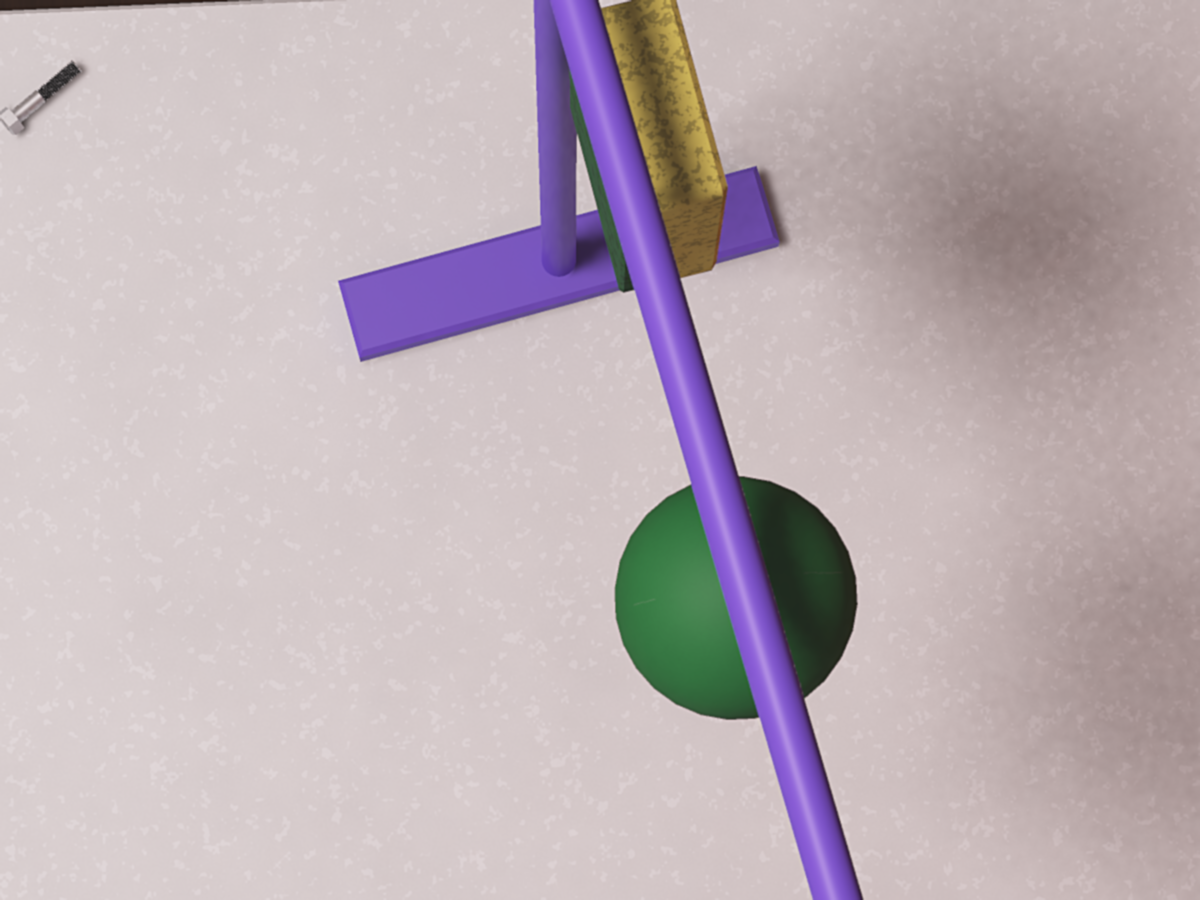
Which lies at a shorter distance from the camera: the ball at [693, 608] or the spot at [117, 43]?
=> The closer one is the ball at [693, 608].
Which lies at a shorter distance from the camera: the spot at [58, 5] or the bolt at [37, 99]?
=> The closer one is the bolt at [37, 99].
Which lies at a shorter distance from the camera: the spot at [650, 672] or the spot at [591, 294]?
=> The closer one is the spot at [650, 672].
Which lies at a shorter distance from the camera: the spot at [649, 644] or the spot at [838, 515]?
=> The closer one is the spot at [649, 644].
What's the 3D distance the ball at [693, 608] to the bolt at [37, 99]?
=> Around 0.49 meters.
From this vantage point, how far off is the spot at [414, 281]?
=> The camera is 1.40 meters from the spot at [414, 281].
